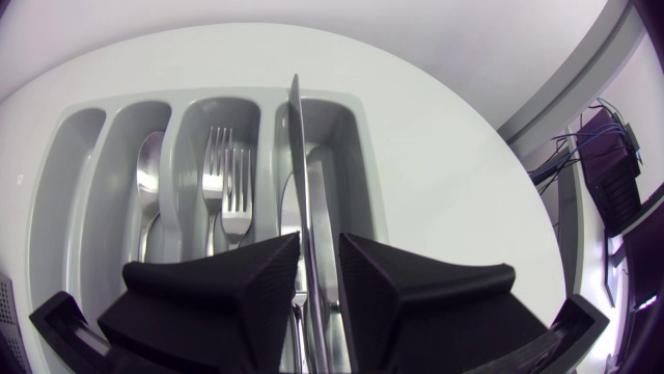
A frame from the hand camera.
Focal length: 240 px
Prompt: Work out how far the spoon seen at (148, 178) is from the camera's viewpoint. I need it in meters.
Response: 0.150 meters

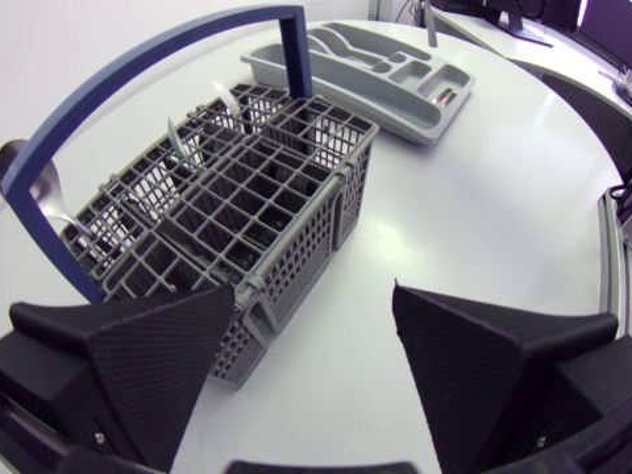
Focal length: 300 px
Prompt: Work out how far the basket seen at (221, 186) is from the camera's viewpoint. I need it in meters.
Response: 0.184 meters

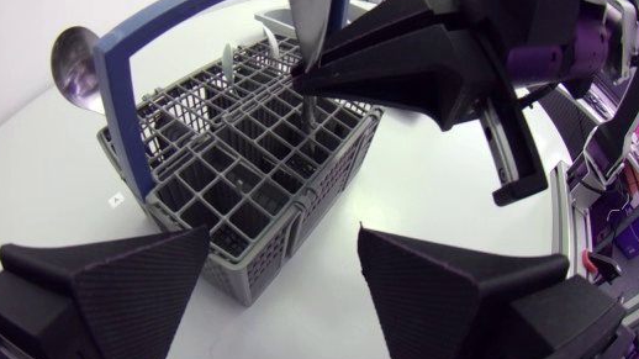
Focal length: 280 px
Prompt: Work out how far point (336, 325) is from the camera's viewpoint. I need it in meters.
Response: 0.222 meters

